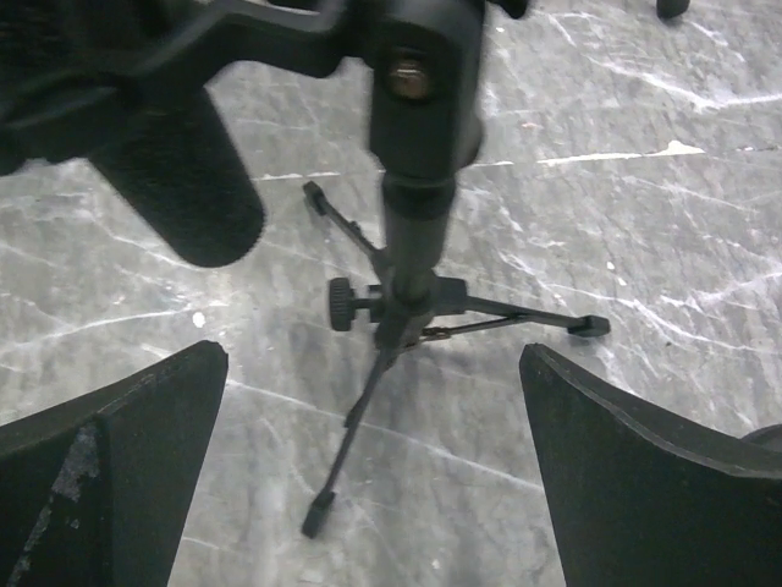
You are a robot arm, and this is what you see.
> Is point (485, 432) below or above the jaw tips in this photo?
Below.
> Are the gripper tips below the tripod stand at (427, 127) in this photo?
Yes.
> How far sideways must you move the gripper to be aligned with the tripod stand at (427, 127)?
Right by 1.2 centimeters.
